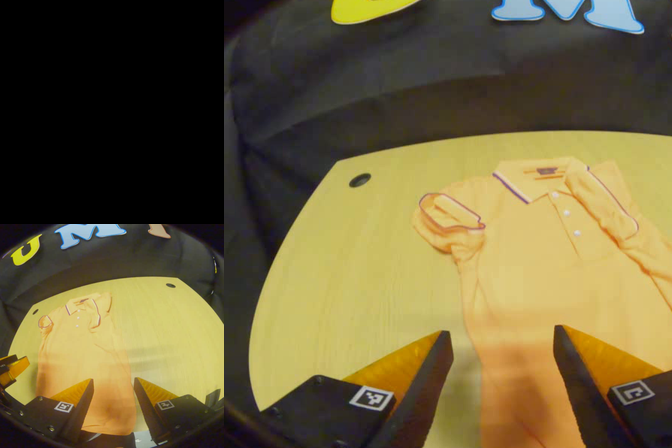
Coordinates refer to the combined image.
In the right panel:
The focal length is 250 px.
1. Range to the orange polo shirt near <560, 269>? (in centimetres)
27 centimeters
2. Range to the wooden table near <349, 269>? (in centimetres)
36 centimeters
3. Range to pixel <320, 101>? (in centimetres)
56 centimeters
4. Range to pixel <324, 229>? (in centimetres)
47 centimeters
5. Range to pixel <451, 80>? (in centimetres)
50 centimeters
